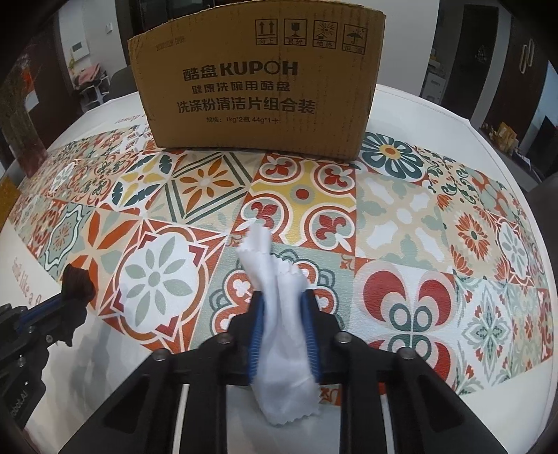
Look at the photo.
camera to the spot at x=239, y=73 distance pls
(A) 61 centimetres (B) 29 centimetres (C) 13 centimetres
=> (C) 13 centimetres
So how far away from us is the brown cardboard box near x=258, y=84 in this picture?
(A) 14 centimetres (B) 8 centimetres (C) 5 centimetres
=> (A) 14 centimetres
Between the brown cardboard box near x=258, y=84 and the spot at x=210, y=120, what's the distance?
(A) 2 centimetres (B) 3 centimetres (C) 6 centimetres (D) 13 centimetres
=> (C) 6 centimetres
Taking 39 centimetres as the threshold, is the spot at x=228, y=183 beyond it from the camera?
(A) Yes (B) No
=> (B) No
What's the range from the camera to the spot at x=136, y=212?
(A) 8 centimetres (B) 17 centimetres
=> (B) 17 centimetres
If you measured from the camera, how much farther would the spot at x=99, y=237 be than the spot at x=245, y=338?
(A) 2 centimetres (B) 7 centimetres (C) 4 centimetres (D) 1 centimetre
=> (B) 7 centimetres
